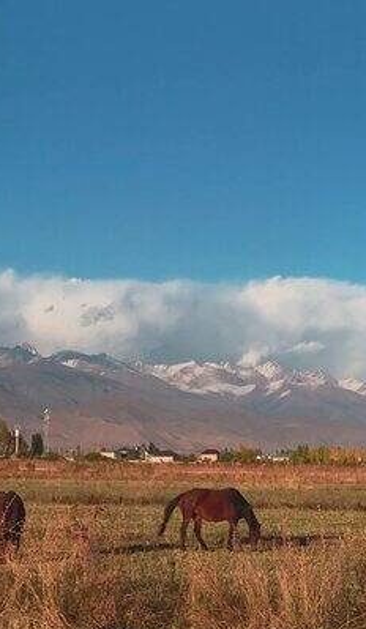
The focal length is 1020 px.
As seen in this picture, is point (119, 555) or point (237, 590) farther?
point (119, 555)

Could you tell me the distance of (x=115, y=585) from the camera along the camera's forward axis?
1270 centimetres

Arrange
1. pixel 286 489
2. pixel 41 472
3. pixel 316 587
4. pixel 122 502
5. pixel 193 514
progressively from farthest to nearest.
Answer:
pixel 41 472 > pixel 286 489 > pixel 122 502 > pixel 193 514 > pixel 316 587

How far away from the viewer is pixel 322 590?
479 inches

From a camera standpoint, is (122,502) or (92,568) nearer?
(92,568)

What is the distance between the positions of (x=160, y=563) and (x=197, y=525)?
27.2 ft

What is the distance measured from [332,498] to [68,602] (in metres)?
40.2

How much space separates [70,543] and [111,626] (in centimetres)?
192

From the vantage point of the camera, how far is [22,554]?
1500 cm

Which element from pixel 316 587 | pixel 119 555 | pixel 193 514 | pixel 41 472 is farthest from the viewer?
pixel 41 472

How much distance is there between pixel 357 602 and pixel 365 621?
402 millimetres

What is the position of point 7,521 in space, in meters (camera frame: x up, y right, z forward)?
(-4.18, -3.55, 20.51)

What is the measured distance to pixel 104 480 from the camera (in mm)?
68799

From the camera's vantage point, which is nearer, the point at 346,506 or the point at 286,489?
the point at 346,506

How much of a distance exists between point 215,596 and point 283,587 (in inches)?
35.3

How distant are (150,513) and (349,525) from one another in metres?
8.73

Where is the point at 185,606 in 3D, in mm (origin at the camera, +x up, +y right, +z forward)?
(-3693, 30, 12824)

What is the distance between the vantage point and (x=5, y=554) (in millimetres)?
14455

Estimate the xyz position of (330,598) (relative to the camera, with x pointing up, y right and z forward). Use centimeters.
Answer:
(-341, 177, 1217)

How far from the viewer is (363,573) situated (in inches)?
522

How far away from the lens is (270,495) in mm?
53078

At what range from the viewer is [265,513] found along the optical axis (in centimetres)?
4053

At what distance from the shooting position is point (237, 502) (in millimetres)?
25073
